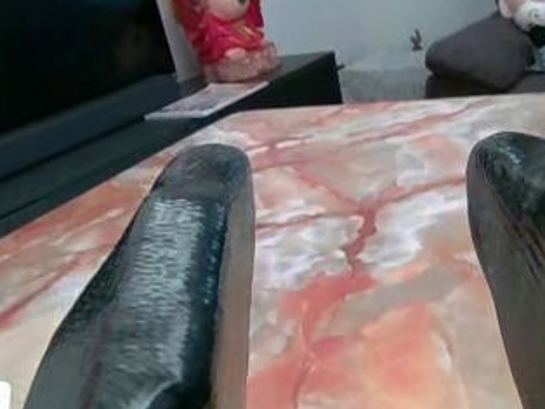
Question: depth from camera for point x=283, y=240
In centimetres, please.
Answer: 46

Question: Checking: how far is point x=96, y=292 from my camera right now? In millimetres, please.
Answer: 66

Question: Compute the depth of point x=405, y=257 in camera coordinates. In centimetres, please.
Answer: 40

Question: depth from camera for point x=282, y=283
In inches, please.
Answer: 16

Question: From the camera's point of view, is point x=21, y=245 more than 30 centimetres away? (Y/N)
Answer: Y.

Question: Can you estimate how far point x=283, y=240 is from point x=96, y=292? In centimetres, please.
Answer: 39

